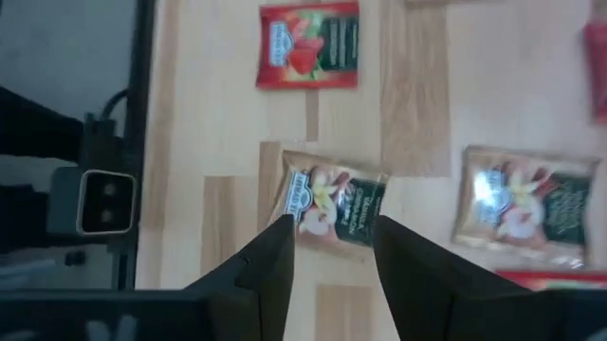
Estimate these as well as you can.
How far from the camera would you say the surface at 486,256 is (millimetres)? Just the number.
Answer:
191
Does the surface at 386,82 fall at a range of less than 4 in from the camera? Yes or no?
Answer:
no
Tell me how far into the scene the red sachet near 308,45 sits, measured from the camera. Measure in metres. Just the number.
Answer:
0.227
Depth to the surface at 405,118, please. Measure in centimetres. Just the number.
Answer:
21.1
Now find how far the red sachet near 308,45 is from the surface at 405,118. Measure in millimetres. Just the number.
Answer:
89
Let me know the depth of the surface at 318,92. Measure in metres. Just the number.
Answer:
0.225
